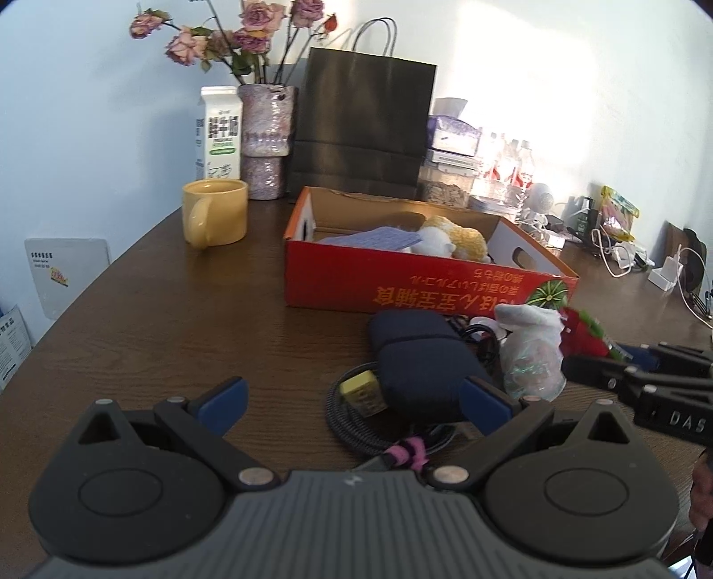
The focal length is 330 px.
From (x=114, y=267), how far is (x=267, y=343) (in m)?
0.258

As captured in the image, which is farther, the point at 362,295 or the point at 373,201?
the point at 373,201

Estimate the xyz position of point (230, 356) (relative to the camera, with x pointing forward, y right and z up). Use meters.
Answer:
(0.256, -0.101, -0.048)

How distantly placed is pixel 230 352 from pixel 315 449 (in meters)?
0.114

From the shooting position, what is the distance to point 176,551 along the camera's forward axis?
3.5 cm

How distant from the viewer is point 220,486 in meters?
0.053

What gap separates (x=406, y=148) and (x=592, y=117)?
617 millimetres

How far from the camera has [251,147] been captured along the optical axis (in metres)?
0.576

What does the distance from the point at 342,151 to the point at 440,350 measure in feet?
1.681

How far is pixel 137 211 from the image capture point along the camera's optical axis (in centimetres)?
73.0

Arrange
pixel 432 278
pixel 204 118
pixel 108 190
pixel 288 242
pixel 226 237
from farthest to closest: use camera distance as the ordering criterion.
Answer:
pixel 108 190, pixel 204 118, pixel 226 237, pixel 432 278, pixel 288 242

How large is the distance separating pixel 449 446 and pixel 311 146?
58.2cm

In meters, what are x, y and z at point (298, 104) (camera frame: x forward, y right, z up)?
(0.576, -0.111, 0.382)

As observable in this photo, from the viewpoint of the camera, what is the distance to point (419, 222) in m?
0.517

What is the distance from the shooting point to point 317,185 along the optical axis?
639 millimetres

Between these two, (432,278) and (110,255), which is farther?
(110,255)

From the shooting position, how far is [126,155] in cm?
65.2

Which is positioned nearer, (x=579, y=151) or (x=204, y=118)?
(x=204, y=118)

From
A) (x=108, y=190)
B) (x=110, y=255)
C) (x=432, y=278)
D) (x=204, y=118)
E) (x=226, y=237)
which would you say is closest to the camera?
(x=432, y=278)

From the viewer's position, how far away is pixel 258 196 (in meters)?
0.644

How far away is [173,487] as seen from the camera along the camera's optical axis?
0.050 m

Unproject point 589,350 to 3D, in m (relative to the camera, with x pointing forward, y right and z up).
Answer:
(0.168, 0.147, -0.033)

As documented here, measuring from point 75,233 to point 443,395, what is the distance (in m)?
1.080
